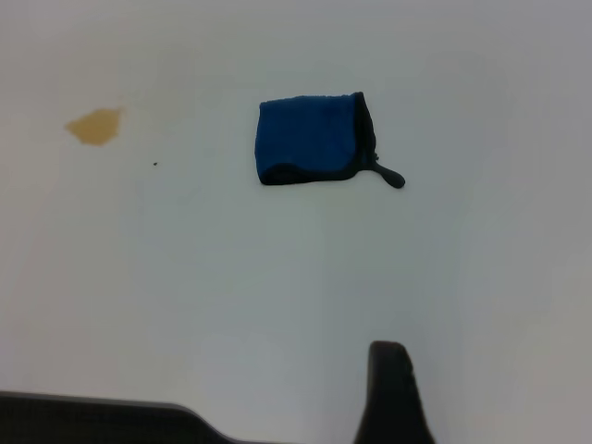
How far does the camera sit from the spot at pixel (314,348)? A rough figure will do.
0.49 meters
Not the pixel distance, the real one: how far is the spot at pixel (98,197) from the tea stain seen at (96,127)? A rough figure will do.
0.10 meters
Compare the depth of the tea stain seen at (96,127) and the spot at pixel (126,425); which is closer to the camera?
the spot at pixel (126,425)
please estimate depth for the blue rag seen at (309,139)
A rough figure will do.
0.59 meters
